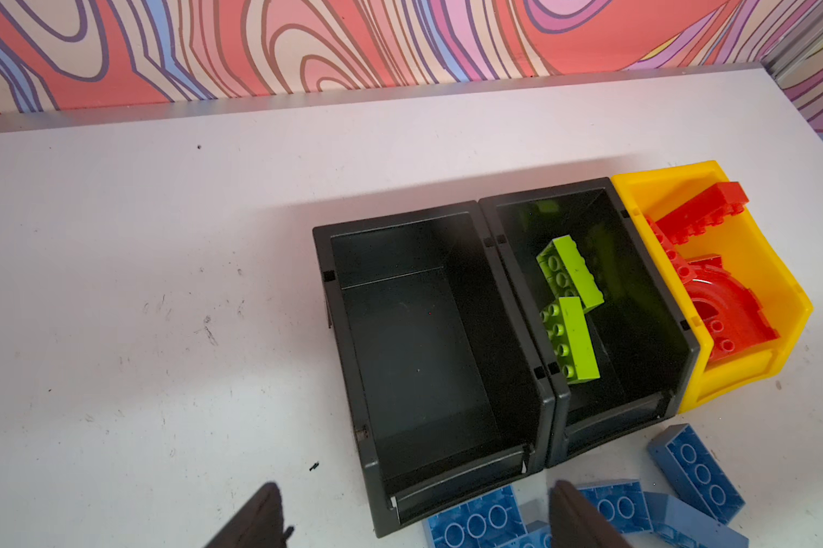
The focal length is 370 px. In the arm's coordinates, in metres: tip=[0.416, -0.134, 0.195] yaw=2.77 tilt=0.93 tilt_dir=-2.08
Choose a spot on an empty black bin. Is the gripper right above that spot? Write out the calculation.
Empty black bin: pixel (400, 222)
Going straight down, the gripper lands at: (374, 496)
Offset right in the image ≈ 0.010 m
Offset up in the image ≈ 0.157 m
Image right, in the arm's axes = (cos(yaw), sin(yaw)) = (cos(2.77), sin(2.77)) = (-0.932, 0.363)
Image up, in the arm's axes = (-sin(yaw), cos(yaw)) = (-0.363, -0.932)
Move = offset right · image right + offset up · image up = 0.010 · (-0.932, 0.363) + 0.157 · (-0.363, -0.932) = (-0.066, -0.143) m
New position = tip + move = (0.416, -0.134) + (-0.066, -0.143) = (0.350, -0.277) m
Length of the move = √((-0.066)² + (-0.143)²) = 0.157 m
Lined up (within 0.02 m)? 0.157 ≥ 0.02, so no
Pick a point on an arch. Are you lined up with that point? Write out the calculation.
Arch: pixel (727, 316)
Going straight down, the gripper lands at: (374, 496)
Offset right in the image ≈ 0.294 m
Offset up in the image ≈ 0.123 m
Image right, in the arm's axes = (cos(yaw), sin(yaw)) = (cos(2.77), sin(2.77)) = (-0.932, 0.363)
Image up, in the arm's axes = (-sin(yaw), cos(yaw)) = (-0.363, -0.932)
Move = offset right · image right + offset up · image up = 0.294 · (-0.932, 0.363) + 0.123 · (-0.363, -0.932) = (-0.319, -0.008) m
New position = tip + move = (0.416, -0.134) + (-0.319, -0.008) = (0.097, -0.142) m
Length of the move = √((-0.319)² + (-0.008)²) = 0.319 m
Lined up (within 0.02 m)? 0.319 ≥ 0.02, so no
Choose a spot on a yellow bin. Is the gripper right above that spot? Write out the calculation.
Yellow bin: pixel (788, 316)
Going straight down, the gripper lands at: (374, 496)
Offset right in the image ≈ 0.331 m
Offset up in the image ≈ 0.118 m
Image right, in the arm's axes = (cos(yaw), sin(yaw)) = (cos(2.77), sin(2.77)) = (-0.932, 0.363)
Image up, in the arm's axes = (-sin(yaw), cos(yaw)) = (-0.363, -0.932)
Move = offset right · image right + offset up · image up = 0.331 · (-0.932, 0.363) + 0.118 · (-0.363, -0.932) = (-0.351, 0.010) m
New position = tip + move = (0.416, -0.134) + (-0.351, 0.010) = (0.065, -0.124) m
Length of the move = √((-0.351)² + 0.010²) = 0.351 m
Lined up (within 0.02 m)? 0.351 ≥ 0.02, so no
